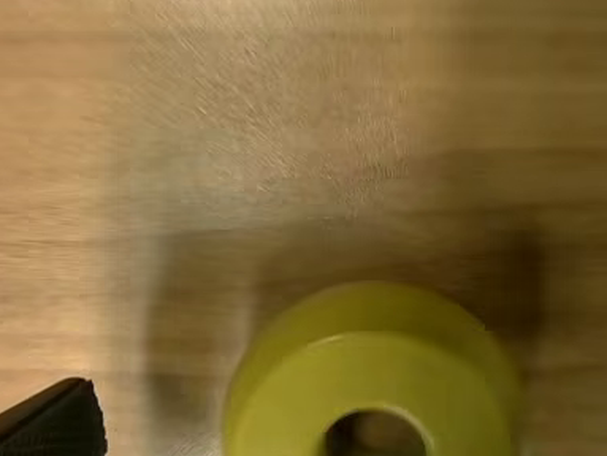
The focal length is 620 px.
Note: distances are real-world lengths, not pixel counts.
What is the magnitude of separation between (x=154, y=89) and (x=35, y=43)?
2.0 centimetres

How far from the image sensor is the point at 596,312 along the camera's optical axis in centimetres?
10.0

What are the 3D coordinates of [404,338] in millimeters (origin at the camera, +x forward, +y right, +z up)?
(86, 14, -15)

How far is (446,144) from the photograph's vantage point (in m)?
0.098

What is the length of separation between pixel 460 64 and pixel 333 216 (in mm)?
32

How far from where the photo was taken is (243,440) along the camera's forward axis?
0.305 feet

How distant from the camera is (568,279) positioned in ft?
0.327

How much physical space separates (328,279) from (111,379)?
43mm

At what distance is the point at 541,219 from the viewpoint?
0.098 meters

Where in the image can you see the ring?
[373,379]

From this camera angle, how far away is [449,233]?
10.1 centimetres

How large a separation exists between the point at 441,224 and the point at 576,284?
2.5 cm

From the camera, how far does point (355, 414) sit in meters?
0.096

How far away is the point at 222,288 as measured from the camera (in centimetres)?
10.8

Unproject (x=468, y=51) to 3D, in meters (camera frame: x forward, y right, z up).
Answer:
(0.095, 0.026, 0.028)
